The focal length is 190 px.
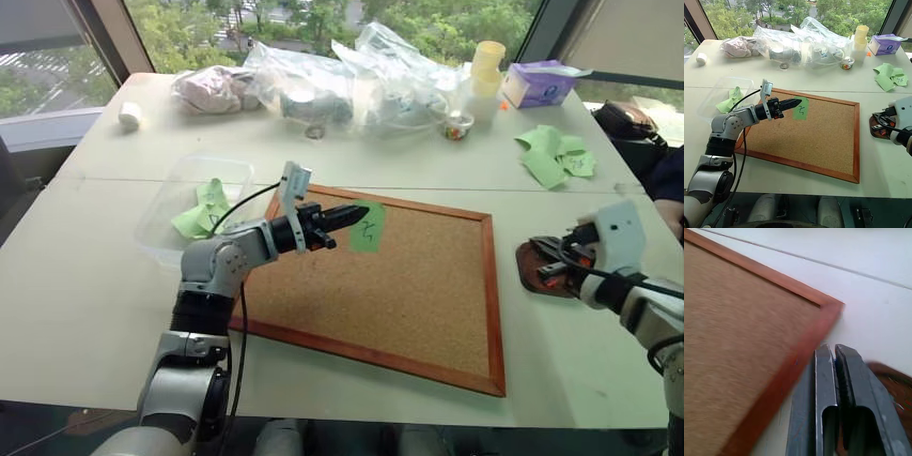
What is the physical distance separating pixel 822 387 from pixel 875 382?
0.75 inches

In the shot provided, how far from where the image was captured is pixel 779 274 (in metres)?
0.230

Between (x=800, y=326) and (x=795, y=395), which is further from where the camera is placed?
(x=800, y=326)

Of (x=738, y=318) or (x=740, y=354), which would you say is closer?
(x=740, y=354)

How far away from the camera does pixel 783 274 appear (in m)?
0.230

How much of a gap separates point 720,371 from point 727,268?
0.139 m

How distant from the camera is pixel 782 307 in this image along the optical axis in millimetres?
205

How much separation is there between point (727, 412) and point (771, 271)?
0.550ft

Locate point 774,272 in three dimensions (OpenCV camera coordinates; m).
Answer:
(-0.029, -0.085, 0.232)

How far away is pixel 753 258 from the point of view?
0.875 feet

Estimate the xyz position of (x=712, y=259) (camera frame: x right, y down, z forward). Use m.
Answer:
(-0.110, -0.107, 0.247)

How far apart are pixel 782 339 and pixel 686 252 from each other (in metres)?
0.190

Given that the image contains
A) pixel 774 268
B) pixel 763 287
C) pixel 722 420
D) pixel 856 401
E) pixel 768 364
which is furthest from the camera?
pixel 774 268

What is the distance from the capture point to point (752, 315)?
7.88 inches

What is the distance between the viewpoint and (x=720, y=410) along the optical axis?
148 mm

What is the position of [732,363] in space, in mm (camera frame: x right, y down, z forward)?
(-57, 19, 170)

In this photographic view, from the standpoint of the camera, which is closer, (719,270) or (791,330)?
(791,330)

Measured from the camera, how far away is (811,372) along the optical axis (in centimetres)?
7.3

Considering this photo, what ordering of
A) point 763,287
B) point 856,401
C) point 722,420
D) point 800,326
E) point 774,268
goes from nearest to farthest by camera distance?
point 856,401 < point 722,420 < point 800,326 < point 763,287 < point 774,268

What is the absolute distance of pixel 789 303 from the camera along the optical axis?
20.8 centimetres

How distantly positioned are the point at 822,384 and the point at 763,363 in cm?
11.2

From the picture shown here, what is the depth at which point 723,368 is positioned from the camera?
16.8 cm

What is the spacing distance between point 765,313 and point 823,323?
6.3 centimetres
